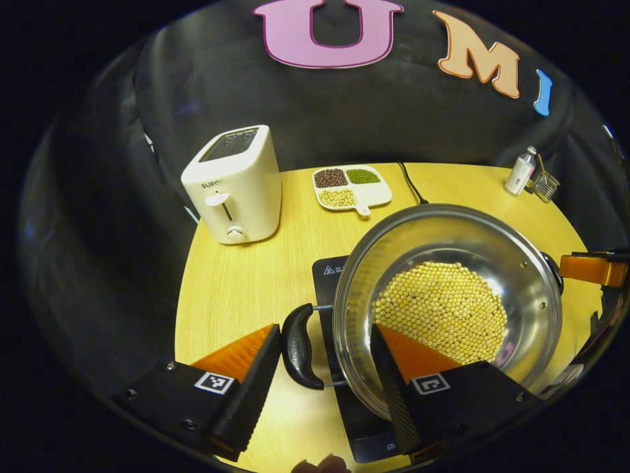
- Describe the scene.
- A fisheye view shows a light wooden table with a toaster, a divided dish of beans and a large metal pot holding pale yellow beans. Black and orange gripper fingers reach in from the bottom, and colorful letters hang on a dark backdrop behind the table.
- How much distance lies between the spot at [493, 257] and the induction cooktop at pixel [344, 391], point to point? A rough figure will do. Use a full sentence.
- From the spot at [493, 257] to the induction cooktop at pixel [344, 391] it is 0.25 metres.
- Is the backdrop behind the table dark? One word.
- Yes
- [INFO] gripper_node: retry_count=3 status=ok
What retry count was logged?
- The logged retry count was 3.
- Depth check: is the black side handle at pixel [300, 347] in front of the spot at [493, 257] from the camera's point of view? (yes/no)
- yes
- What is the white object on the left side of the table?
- It is a white toaster.
